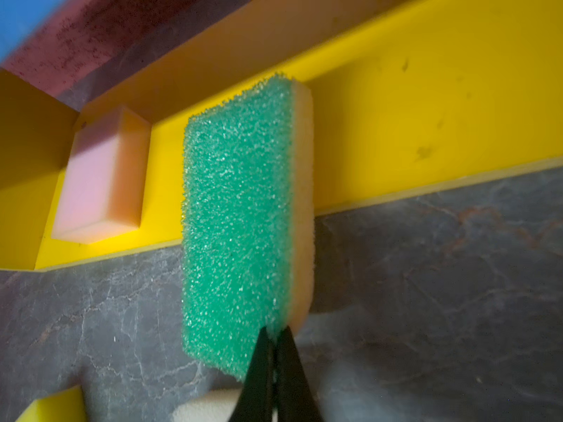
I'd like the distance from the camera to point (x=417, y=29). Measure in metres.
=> 0.141 m from the camera.
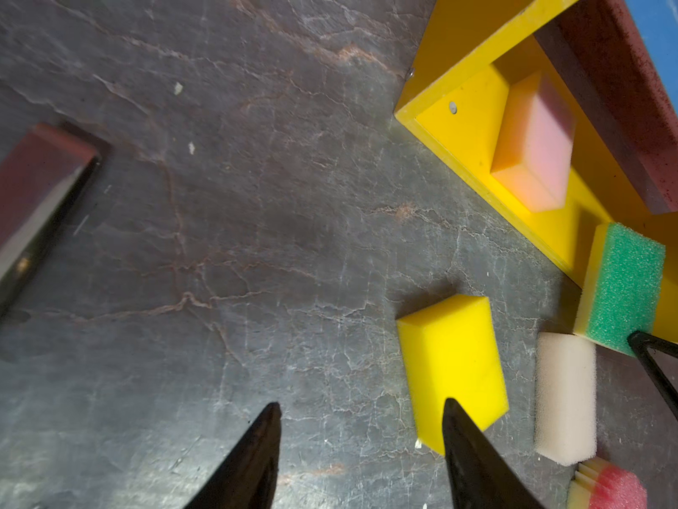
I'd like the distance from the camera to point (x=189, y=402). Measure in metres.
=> 0.148 m from the camera.
